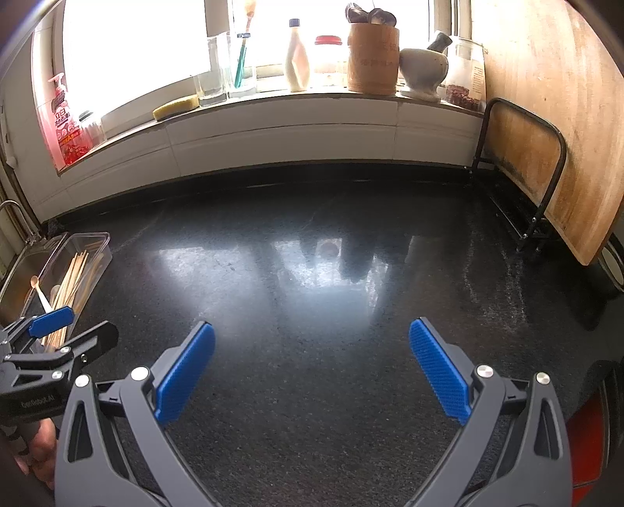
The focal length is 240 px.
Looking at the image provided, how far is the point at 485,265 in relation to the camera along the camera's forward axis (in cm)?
29.8

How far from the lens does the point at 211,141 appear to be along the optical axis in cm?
39.7

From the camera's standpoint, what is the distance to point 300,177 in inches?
17.86

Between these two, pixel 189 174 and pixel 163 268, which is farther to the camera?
pixel 189 174

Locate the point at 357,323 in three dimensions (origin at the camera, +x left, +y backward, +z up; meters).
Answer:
(-0.047, -0.251, -0.074)

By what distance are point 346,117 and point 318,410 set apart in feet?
1.445

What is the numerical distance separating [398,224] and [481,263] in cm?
14.8

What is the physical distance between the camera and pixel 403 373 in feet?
0.682

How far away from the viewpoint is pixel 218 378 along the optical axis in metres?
0.209

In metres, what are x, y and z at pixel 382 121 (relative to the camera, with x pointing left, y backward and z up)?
(-0.126, -0.382, 0.251)

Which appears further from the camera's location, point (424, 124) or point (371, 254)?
point (424, 124)

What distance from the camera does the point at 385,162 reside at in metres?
0.441

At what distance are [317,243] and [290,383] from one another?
0.637 feet

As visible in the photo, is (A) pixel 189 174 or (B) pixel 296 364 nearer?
(B) pixel 296 364

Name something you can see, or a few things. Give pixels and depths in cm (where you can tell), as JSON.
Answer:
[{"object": "wooden utensil pot", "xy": [372, 58], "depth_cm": 29.3}, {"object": "chopsticks", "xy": [72, 282]}, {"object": "black counter", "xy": [312, 273], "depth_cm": 30.2}, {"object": "large wooden board", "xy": [553, 116]}, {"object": "sponge", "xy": [175, 107], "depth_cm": 34.3}]

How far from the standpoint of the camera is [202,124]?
0.369 meters

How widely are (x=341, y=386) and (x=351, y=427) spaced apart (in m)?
0.043

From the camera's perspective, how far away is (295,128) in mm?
395
